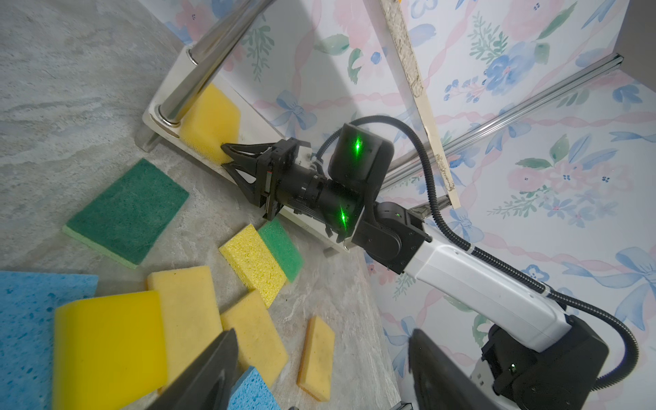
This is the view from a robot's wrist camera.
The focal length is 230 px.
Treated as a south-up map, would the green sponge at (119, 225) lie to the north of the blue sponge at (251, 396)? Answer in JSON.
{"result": "no"}

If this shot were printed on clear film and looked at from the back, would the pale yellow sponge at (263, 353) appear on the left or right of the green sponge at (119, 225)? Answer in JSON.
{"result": "left"}

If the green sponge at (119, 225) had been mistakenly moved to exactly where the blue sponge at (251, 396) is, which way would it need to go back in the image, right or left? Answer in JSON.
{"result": "left"}

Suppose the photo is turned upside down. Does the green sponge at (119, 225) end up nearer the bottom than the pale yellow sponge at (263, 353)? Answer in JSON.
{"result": "yes"}

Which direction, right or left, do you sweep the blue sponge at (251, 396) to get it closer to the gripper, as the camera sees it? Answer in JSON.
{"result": "right"}

